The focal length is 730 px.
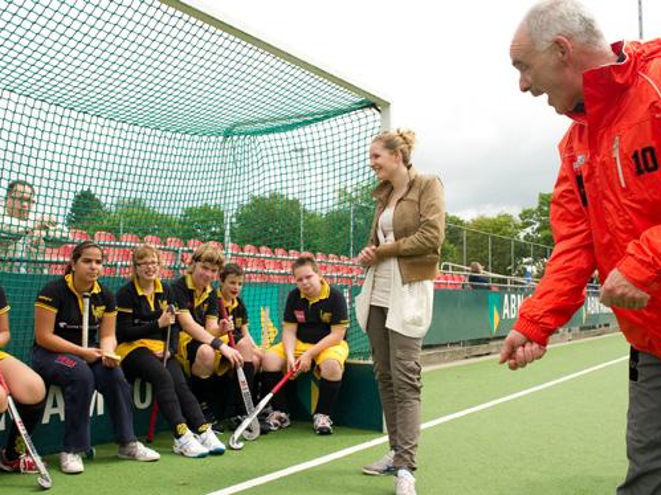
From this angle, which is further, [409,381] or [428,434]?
[428,434]

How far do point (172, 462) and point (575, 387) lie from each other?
5.59m

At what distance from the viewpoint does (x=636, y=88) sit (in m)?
1.85

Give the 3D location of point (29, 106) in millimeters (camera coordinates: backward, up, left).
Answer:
(-5178, 1026, 2185)

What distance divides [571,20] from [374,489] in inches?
110

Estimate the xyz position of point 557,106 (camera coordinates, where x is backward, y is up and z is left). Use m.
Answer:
(-2.03, 0.38, -0.62)

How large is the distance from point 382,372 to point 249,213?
350cm

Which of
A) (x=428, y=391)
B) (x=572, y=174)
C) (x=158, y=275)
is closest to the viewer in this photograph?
(x=572, y=174)

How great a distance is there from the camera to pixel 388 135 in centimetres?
400

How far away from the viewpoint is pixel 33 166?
5161mm

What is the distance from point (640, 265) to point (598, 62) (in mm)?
565

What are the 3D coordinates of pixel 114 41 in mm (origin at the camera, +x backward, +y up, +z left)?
(-4845, 1392, 1458)

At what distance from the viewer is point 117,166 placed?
596 cm

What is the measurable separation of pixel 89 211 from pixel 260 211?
6.29 feet

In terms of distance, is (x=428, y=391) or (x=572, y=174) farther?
(x=428, y=391)

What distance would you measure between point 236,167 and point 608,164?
5547 mm

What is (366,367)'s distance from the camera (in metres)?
5.66

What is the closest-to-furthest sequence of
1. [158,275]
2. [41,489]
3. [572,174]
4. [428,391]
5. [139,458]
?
[572,174] < [41,489] < [139,458] < [158,275] < [428,391]

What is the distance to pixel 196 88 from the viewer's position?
5825mm

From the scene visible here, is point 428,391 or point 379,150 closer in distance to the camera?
point 379,150

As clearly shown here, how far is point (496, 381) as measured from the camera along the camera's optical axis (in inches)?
349

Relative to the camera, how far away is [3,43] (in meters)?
4.48

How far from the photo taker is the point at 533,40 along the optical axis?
6.34 feet
